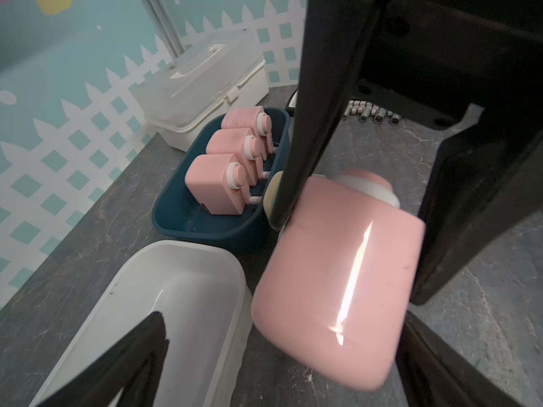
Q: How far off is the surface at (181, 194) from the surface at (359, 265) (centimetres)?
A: Approx. 32.8 cm
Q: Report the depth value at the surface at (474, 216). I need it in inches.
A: Approx. 2.8 in
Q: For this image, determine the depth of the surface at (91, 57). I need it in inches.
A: Approx. 19.0 in
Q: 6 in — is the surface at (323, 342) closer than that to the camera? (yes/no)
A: Yes
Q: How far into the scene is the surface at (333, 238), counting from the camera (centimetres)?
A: Approx. 8.6 cm
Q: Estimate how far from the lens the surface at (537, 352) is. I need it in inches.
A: Approx. 7.1 in
